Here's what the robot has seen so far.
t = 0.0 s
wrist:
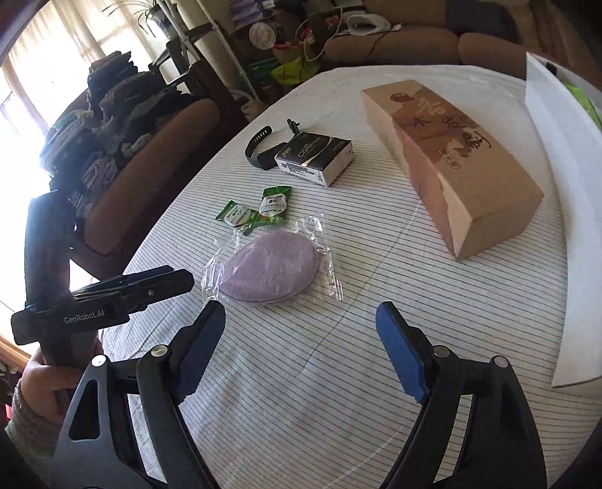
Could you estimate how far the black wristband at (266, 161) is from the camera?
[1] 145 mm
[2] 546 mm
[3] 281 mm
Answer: 3
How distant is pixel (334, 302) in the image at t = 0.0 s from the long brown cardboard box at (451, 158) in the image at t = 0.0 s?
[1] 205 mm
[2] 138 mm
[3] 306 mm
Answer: 2
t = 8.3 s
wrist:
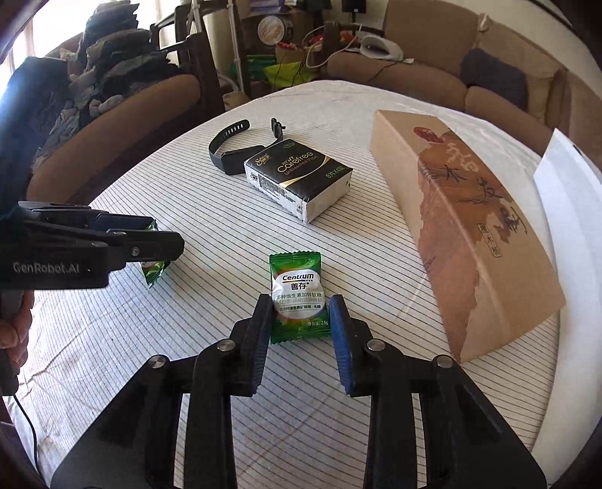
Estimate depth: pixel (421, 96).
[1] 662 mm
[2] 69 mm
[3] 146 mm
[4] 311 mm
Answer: 1
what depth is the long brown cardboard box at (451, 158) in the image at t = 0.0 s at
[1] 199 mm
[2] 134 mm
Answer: 2
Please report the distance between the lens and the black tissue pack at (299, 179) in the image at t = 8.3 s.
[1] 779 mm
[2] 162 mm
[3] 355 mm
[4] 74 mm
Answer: 2
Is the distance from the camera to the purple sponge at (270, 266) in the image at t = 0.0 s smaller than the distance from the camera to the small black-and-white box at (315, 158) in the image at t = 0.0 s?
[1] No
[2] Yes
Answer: 2
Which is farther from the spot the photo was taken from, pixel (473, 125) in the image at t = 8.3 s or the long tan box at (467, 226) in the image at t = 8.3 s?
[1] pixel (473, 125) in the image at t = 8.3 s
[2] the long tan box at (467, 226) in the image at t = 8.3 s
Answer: 1
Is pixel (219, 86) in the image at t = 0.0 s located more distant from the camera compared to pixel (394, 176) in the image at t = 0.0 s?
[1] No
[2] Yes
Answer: 2
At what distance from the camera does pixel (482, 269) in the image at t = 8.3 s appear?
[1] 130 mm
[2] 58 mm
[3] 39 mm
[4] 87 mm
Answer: 4
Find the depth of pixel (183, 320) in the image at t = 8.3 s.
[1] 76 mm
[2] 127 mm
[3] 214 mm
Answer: 2
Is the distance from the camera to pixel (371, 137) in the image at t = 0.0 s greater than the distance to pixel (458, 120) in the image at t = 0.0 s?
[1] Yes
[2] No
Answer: 1
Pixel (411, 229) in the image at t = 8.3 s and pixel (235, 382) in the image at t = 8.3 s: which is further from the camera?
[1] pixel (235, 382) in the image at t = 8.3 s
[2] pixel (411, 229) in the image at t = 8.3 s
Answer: 2
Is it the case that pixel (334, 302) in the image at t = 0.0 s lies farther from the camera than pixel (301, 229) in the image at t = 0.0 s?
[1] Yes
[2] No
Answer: 2
